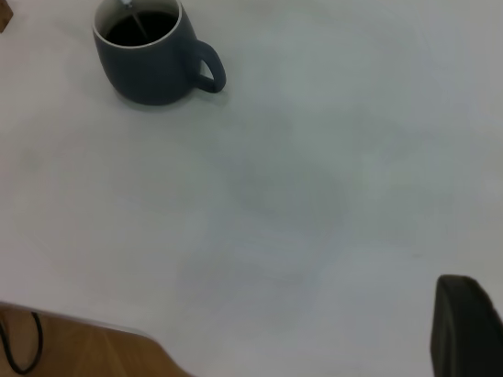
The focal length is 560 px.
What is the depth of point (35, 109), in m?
0.565
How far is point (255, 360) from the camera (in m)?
0.447
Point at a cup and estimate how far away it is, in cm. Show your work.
Pixel: (158, 72)
Opposite edges: (102, 66), (193, 31)
Apparent size = √((193 − 102)² + (66 − 31)²) = 97 px
True size ≈ 9.1 cm
Distance from the camera = focal length × true size ÷ apparent size = 560 × 9.1 ÷ 97 = 52.5 cm
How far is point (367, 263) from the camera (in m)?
0.490
